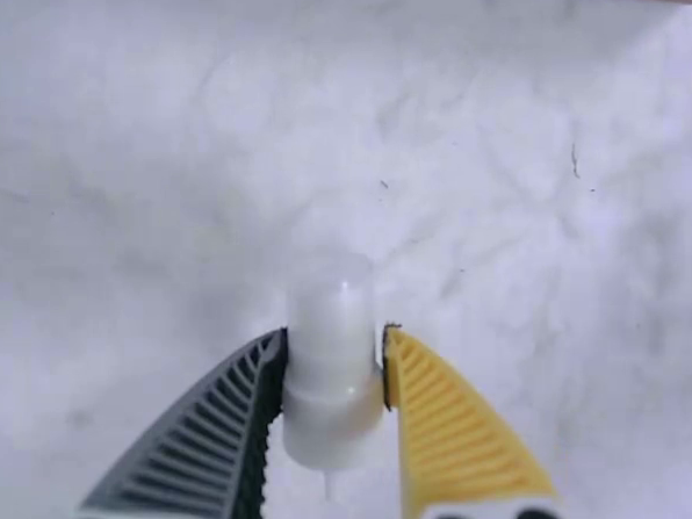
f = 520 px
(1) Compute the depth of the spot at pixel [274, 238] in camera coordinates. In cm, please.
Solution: about 16.1 centimetres
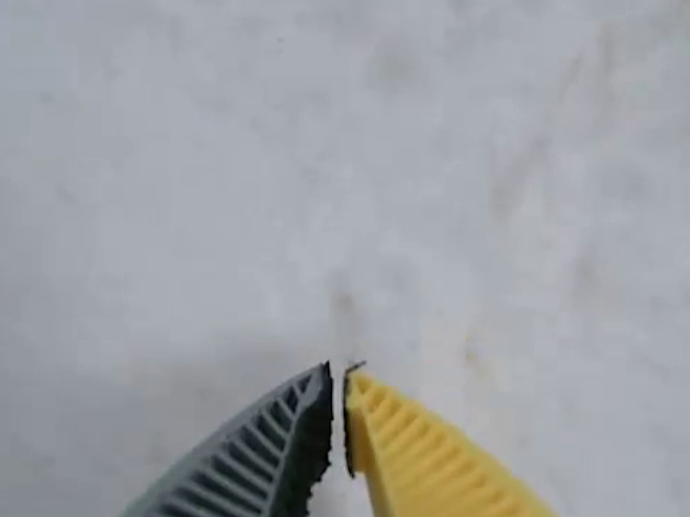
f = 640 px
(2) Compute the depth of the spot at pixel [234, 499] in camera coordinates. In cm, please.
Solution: about 9.5 centimetres
